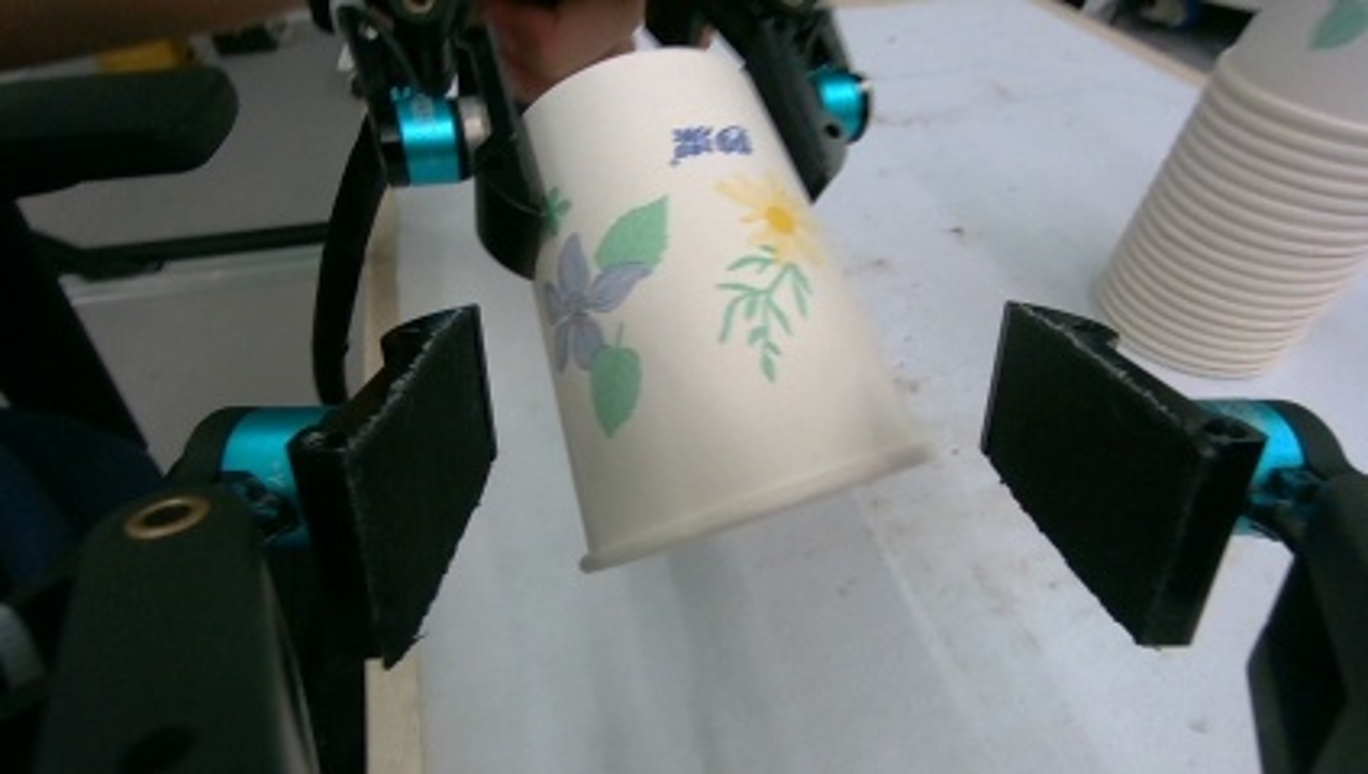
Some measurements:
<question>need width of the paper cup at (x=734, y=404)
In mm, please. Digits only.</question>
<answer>50</answer>
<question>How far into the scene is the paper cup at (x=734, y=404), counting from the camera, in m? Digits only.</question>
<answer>0.099</answer>
